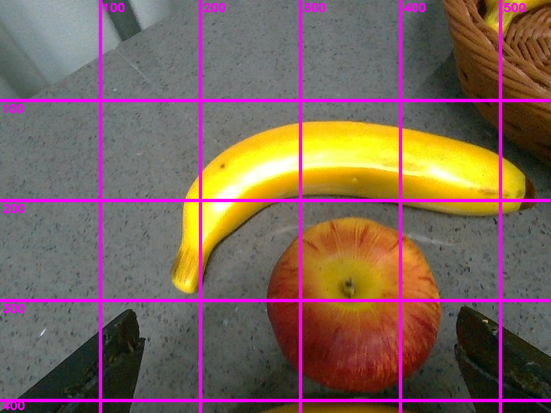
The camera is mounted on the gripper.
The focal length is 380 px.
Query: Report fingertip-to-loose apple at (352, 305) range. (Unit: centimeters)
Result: Roughly 4.5 cm
